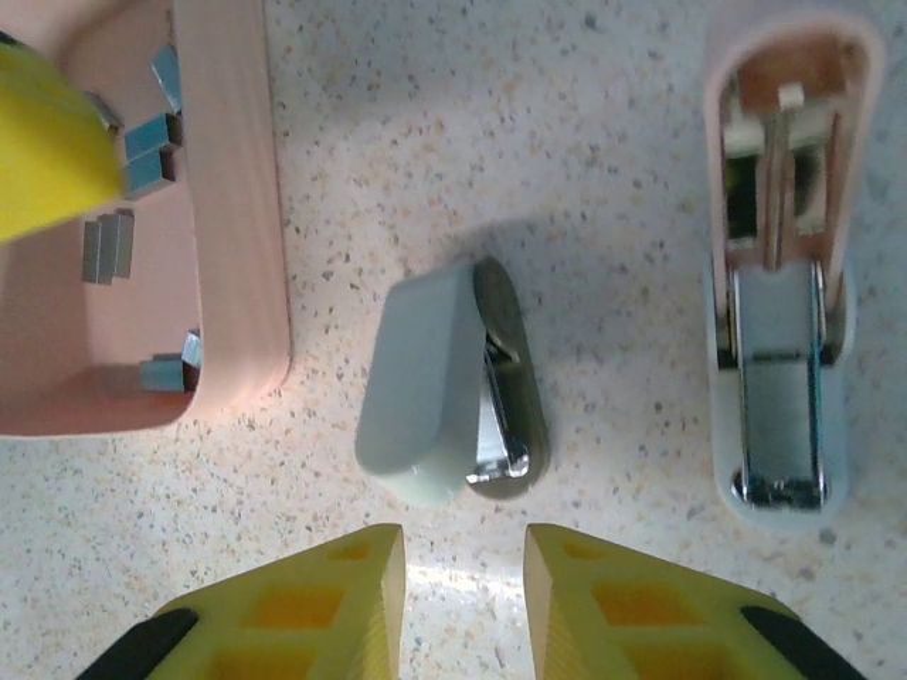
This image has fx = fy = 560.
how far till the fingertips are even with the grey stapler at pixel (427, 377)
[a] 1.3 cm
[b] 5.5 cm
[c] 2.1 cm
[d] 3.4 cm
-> [d] 3.4 cm
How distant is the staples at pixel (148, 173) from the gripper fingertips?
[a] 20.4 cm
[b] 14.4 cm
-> [a] 20.4 cm
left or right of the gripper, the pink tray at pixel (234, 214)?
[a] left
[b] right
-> [a] left
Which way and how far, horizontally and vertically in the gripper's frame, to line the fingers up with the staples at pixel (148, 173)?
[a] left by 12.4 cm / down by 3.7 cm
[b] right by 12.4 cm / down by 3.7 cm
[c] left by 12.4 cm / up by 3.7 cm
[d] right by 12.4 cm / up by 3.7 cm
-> [c] left by 12.4 cm / up by 3.7 cm
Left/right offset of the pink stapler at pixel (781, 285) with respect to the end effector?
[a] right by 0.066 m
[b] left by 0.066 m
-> [a] right by 0.066 m
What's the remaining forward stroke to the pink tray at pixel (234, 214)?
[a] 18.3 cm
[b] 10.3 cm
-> [b] 10.3 cm
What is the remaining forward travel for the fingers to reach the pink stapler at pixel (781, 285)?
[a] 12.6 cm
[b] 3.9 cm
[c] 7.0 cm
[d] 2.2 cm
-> [b] 3.9 cm
